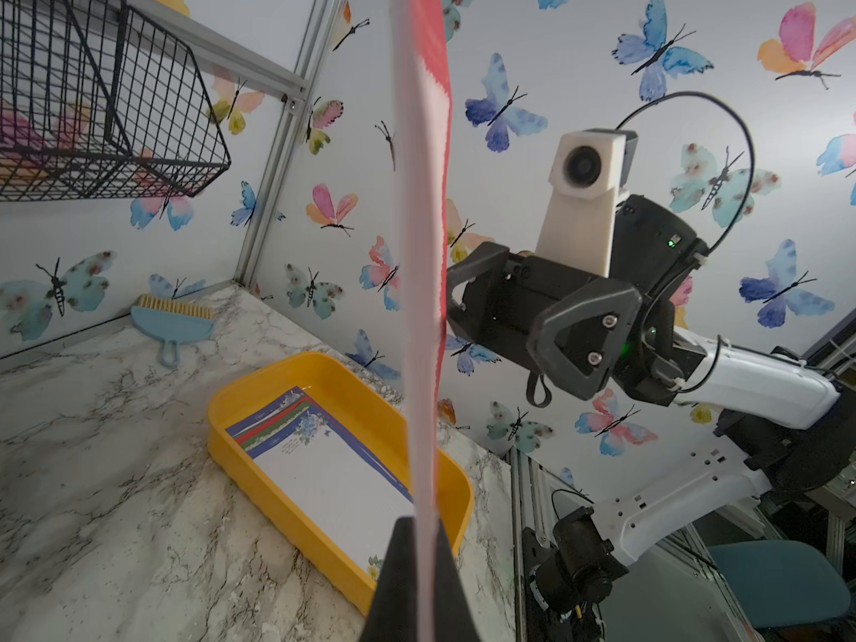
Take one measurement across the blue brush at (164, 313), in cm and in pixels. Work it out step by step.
Real size ≈ 11.1 cm
Edge pixels: (147, 294), (191, 342)
Size in pixels = √((191 - 147)² + (342 - 294)²) = 65 px
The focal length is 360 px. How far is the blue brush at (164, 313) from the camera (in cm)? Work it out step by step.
Depth = focal length × real size / size in pixels = 360 × 11.1 / 65 = 61.5 cm
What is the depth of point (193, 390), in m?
0.526
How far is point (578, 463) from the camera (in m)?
0.811
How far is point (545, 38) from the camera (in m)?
0.573
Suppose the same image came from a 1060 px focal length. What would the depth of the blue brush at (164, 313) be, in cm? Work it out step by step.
Depth = focal length × real size / size in pixels = 1060 × 11.1 / 65 = 181.0 cm
